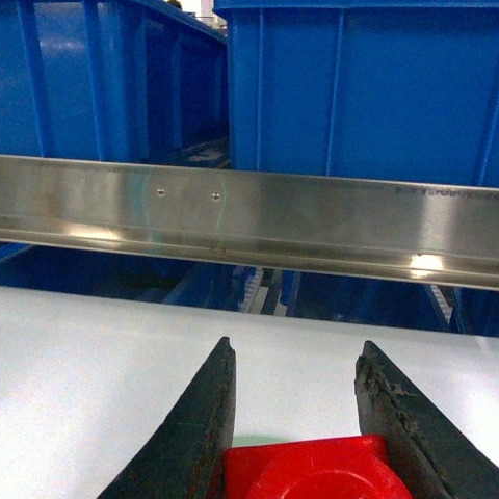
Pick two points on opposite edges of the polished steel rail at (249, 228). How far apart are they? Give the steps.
Actual size ≈ 9.6 cm
Endpoints: (247, 264), (254, 172)
Size in pixels = √((254 − 247)² + (264 − 172)²) = 92 px
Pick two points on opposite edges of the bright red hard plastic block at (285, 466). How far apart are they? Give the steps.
Actual size ≈ 3.1 cm
Endpoints: (225, 466), (388, 466)
Size in pixels = 388 − 225 = 163 px
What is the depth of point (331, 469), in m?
0.070
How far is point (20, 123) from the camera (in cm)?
41.6
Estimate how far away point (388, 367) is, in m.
0.085
